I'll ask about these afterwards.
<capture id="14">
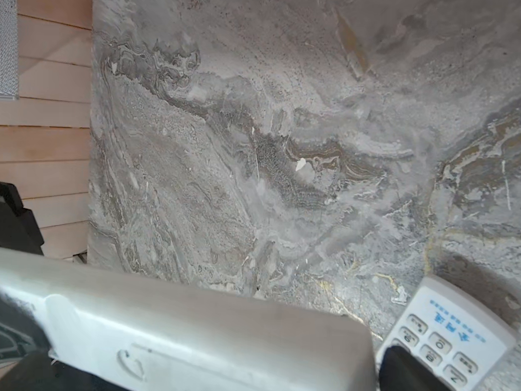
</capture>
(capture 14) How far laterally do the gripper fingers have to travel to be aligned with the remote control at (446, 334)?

Right by 5.4 inches

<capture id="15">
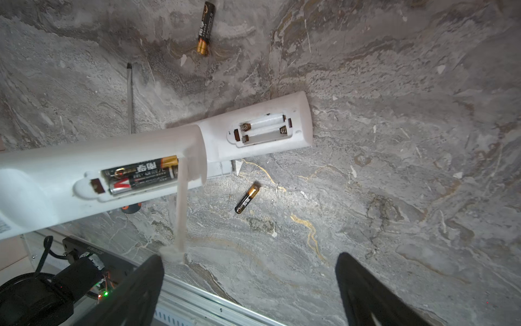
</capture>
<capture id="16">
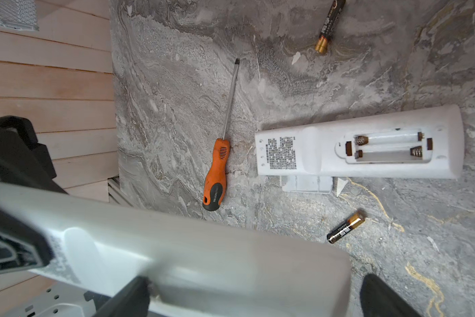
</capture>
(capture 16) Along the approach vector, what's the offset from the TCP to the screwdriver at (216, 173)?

8.4 inches

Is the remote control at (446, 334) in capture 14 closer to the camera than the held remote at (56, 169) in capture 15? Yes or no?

No

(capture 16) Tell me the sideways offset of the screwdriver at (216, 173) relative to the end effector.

Left by 1.9 inches

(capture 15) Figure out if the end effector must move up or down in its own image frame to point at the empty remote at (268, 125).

Up

